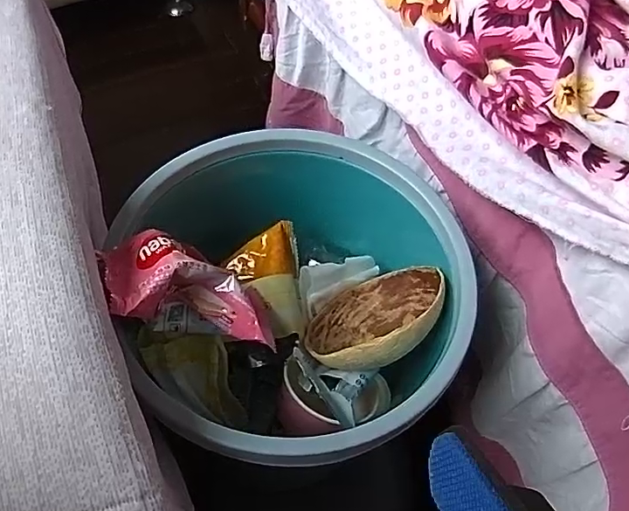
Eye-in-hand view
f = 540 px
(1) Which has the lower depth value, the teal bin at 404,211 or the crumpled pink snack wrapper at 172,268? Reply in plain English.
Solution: The crumpled pink snack wrapper.
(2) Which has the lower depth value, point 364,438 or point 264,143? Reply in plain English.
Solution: Point 364,438.
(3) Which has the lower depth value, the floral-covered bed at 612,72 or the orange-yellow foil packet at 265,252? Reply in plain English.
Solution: The floral-covered bed.
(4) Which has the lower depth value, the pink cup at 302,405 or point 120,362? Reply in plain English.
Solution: Point 120,362.
